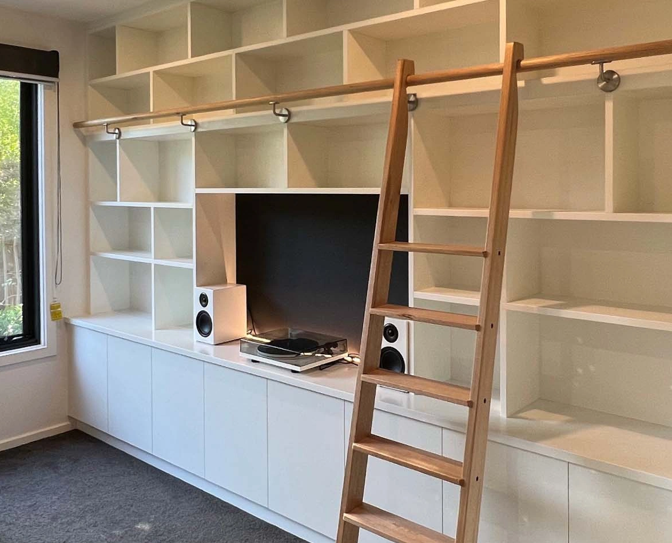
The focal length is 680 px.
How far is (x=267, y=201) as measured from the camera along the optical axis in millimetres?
3537

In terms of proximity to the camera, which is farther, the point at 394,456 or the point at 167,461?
the point at 167,461

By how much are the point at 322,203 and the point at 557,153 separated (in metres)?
1.18

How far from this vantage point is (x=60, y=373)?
4123mm

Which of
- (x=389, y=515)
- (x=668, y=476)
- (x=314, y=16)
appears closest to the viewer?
(x=668, y=476)

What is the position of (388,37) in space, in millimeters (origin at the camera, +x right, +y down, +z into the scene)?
(215, -966, 2828)

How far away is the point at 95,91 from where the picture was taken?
4.12 metres

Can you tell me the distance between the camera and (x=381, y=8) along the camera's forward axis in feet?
9.64

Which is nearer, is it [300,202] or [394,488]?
[394,488]

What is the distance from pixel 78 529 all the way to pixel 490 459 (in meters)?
1.84

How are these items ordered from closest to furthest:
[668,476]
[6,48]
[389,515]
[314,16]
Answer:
1. [668,476]
2. [389,515]
3. [314,16]
4. [6,48]

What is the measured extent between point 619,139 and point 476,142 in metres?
0.66

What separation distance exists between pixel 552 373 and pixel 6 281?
3.05 meters

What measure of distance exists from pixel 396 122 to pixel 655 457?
1288 mm

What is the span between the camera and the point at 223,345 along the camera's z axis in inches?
134

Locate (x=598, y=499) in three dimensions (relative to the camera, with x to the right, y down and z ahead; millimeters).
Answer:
(750, 650, 1942)

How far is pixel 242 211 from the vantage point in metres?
3.65

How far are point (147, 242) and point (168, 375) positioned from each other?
3.82ft

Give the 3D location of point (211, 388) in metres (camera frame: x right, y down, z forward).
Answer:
(-0.58, 0.54, 3.17)

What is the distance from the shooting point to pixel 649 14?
2.20 meters

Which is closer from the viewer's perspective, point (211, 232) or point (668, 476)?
point (668, 476)

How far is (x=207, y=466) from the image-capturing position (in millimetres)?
3230

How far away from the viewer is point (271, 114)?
119 inches
